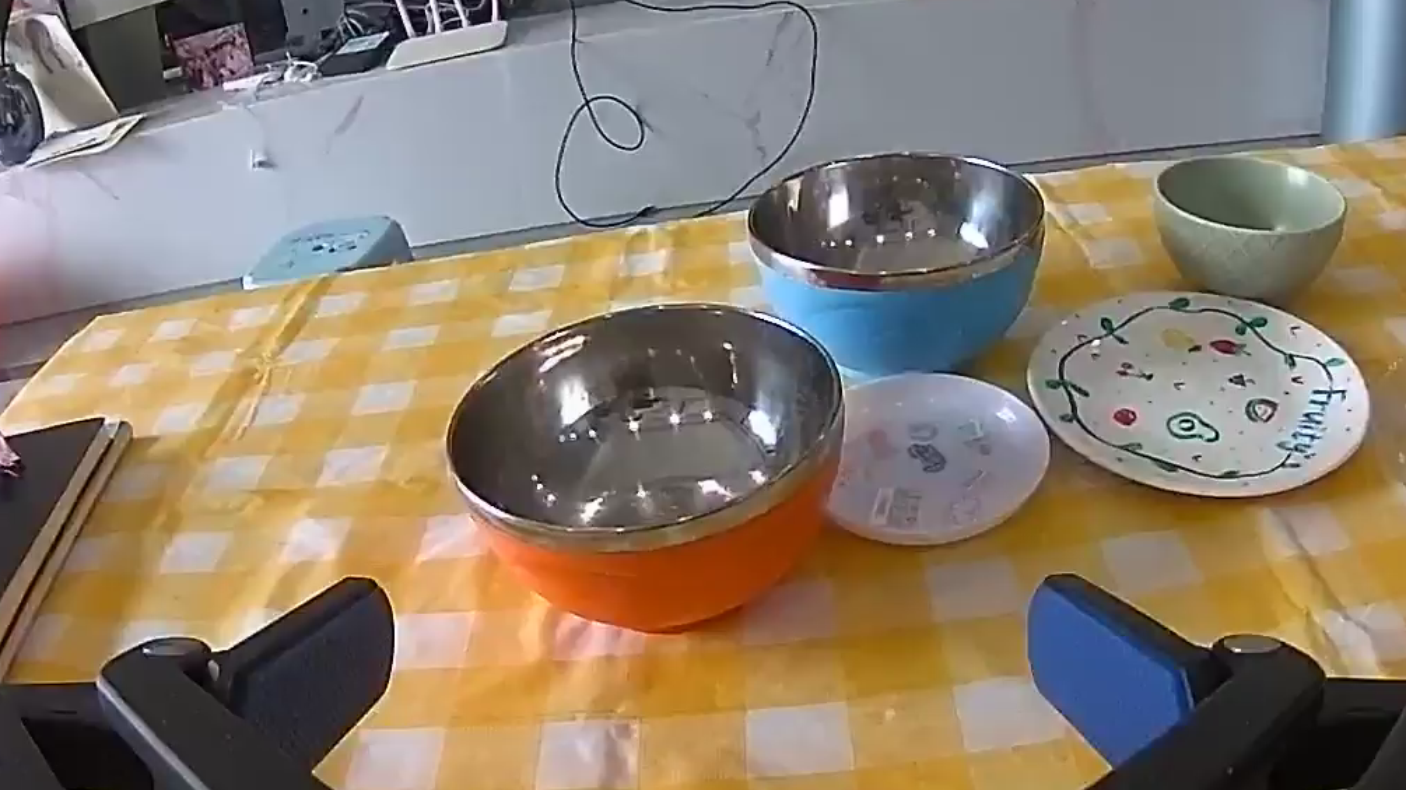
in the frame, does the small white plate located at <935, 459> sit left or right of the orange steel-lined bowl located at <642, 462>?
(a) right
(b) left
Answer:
a
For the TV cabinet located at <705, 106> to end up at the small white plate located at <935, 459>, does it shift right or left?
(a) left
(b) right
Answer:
b
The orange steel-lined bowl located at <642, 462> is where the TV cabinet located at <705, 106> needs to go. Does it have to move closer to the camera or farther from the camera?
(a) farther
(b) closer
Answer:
b
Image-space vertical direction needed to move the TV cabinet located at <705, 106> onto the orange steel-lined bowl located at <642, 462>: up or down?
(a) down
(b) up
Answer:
a
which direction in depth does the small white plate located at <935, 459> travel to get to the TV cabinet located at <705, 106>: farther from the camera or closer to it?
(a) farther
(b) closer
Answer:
a
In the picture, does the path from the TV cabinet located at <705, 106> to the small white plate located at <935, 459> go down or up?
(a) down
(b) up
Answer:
a
